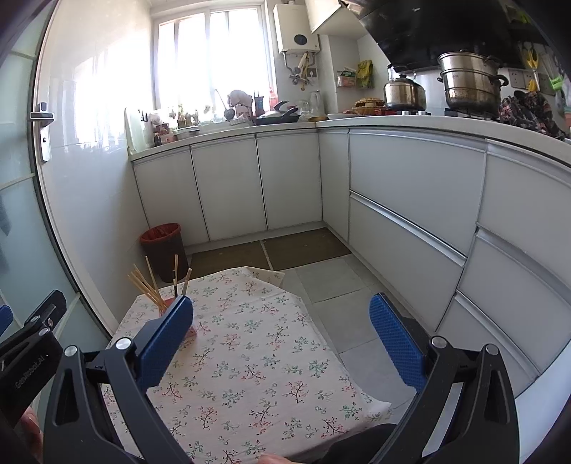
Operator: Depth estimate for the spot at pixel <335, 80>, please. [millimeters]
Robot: about 1362 millimeters
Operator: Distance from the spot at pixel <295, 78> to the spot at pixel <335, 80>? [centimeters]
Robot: about 38.8 centimeters
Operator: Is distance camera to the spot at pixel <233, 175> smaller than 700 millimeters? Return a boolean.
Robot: false
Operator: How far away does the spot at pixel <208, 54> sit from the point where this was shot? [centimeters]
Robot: about 138.3 centimeters
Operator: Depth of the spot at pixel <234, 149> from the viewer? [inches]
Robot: about 48.6 inches
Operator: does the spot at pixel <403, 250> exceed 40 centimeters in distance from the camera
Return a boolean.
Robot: true
